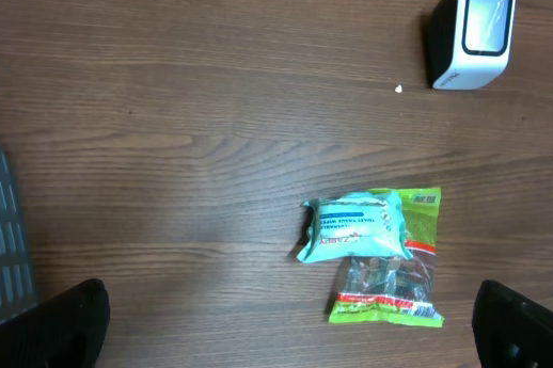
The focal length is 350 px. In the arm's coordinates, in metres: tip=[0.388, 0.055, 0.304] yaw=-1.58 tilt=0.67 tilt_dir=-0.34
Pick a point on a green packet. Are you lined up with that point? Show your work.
Green packet: pixel (384, 294)
Where the gripper would land if it went straight down: (215, 251)
Error right in the image ~ 0.195 m
Error up in the image ~ -0.048 m
Image right, in the arm's axes = (cos(yaw), sin(yaw)) = (cos(-1.58), sin(-1.58)) = (-0.009, -1.000)
Image up, in the arm's axes = (-sin(yaw), cos(yaw)) = (1.000, -0.009)
Move = error right * image right + error up * image up = 0.195 * (-0.009, -1.000) + (-0.048) * (1.000, -0.009) = (-0.050, -0.195) m
Goal = tip + move = (0.388, 0.055) + (-0.050, -0.195) = (0.338, -0.140) m
Distance to move = sqrt((-0.050)**2 + (-0.195)**2) = 0.201 m
Lined up (within 0.02 m)? 0.201 >= 0.02, so no
